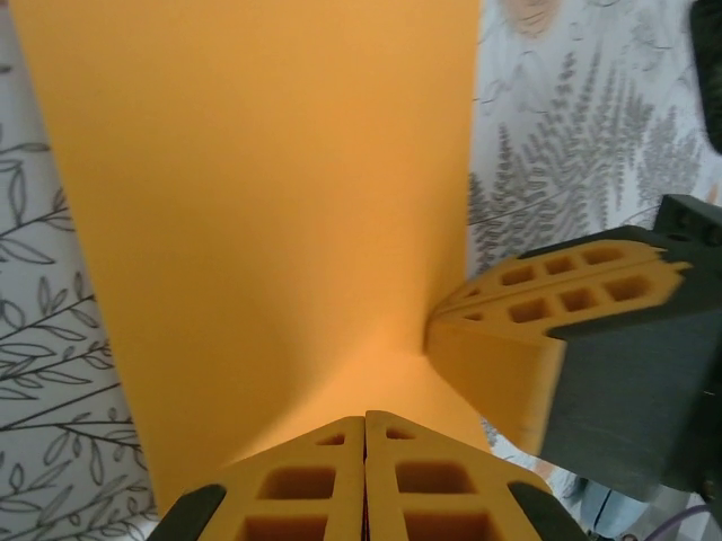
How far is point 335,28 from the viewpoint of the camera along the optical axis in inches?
3.31

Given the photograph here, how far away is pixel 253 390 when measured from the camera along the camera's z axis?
93mm

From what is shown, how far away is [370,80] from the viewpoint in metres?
0.093

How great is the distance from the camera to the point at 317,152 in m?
0.088

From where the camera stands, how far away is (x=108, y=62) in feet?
0.199

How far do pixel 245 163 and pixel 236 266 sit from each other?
0.019 m

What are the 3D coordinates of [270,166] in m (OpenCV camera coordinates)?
(-0.016, -0.019, 0.082)

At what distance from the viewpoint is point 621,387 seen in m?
0.100

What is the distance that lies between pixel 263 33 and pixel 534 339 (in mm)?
84

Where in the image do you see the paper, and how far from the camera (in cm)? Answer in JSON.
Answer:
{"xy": [260, 191], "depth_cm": 8.2}

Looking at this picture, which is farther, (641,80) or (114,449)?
(641,80)

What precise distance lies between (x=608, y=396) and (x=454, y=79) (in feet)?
0.277

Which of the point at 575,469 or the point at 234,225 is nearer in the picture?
the point at 234,225

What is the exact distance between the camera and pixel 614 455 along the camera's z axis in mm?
108

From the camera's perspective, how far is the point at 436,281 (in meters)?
0.128

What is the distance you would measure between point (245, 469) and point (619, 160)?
21.1 centimetres

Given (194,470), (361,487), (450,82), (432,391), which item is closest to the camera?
(361,487)

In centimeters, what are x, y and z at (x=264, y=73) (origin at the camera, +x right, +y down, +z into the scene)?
(-1.6, -3.4, 7.7)
